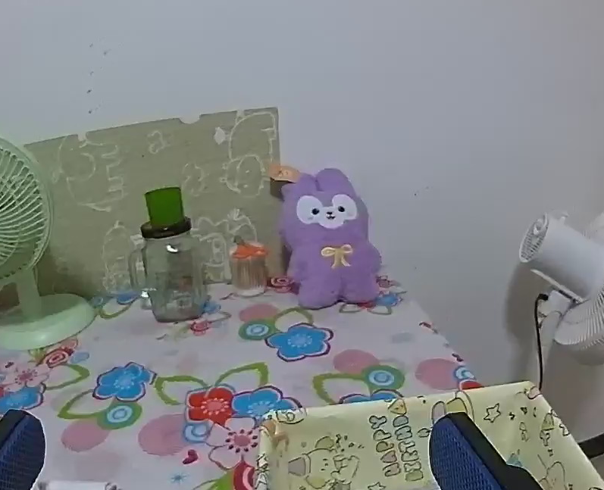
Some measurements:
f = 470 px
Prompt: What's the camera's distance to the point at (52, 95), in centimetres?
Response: Approximately 65.7 centimetres.

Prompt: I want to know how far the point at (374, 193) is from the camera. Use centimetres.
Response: Around 79.1 centimetres.

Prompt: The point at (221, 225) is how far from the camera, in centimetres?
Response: About 76.7 centimetres.

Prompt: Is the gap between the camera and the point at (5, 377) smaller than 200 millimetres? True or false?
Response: False

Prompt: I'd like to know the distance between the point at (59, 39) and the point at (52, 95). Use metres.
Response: That's roughly 0.096 metres.

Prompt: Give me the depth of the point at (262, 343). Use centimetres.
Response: 57.5 centimetres.

